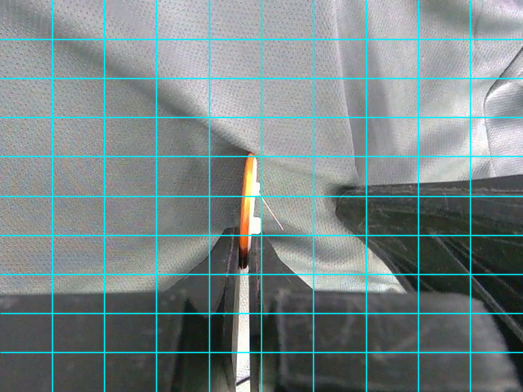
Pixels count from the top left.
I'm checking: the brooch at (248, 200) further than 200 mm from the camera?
No
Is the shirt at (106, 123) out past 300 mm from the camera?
No
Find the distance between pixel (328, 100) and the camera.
~155 mm
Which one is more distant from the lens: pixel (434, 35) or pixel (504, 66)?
Pixel (504, 66)
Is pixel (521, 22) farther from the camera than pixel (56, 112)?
Yes
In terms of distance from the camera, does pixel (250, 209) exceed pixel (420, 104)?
No
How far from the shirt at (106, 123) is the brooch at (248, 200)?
~56 mm
